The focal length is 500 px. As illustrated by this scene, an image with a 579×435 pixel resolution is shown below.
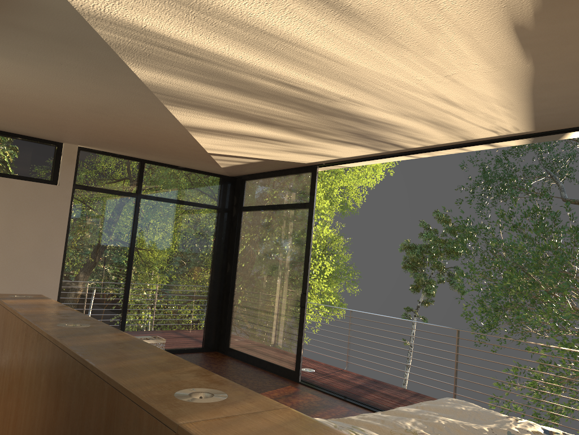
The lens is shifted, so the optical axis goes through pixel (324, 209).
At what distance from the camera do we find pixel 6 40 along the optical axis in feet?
5.62

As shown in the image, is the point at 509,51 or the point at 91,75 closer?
the point at 509,51

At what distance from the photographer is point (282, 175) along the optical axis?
638 cm

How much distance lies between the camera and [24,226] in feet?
17.9

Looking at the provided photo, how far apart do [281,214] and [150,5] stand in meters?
5.02

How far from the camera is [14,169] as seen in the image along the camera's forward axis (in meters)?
5.48

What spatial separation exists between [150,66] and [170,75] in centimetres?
12

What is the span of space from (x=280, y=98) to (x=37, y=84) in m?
1.18

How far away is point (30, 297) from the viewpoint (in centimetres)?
325

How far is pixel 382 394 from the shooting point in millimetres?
5379

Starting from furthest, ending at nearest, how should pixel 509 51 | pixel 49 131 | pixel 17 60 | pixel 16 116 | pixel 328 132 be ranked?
pixel 49 131 → pixel 16 116 → pixel 328 132 → pixel 17 60 → pixel 509 51

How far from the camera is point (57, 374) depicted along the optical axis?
1.86m

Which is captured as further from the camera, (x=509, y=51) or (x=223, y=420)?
(x=509, y=51)

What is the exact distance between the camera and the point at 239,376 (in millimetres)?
5663

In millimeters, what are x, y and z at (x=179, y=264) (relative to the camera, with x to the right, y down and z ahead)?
(-1949, 735, 6715)

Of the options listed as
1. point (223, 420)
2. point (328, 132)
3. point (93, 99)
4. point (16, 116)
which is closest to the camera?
point (223, 420)

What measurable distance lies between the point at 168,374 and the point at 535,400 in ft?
26.0

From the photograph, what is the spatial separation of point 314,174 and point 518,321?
18.6 feet

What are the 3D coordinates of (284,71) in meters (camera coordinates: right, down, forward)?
(-0.15, -0.54, 1.95)

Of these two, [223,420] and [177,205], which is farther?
[177,205]

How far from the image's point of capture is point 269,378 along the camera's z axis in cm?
573

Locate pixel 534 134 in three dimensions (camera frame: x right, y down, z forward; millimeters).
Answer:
(1635, -586, 3888)

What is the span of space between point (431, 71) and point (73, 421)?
71.5 inches
